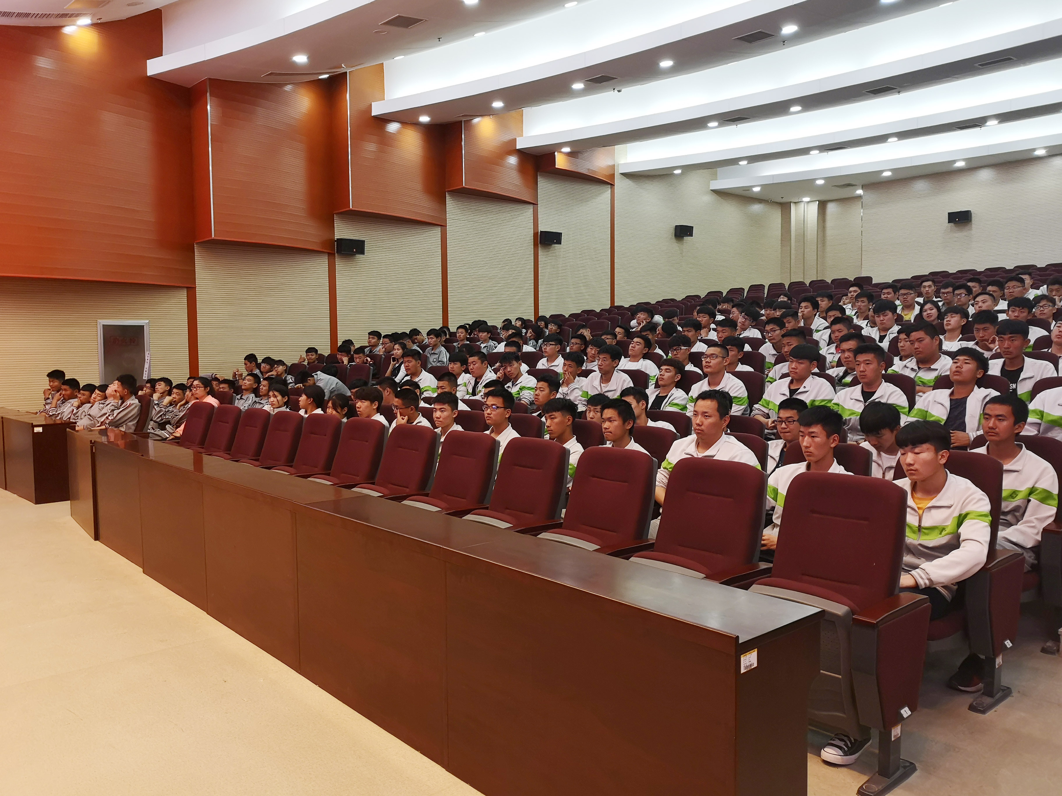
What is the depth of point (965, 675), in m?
3.602
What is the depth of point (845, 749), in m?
3.008
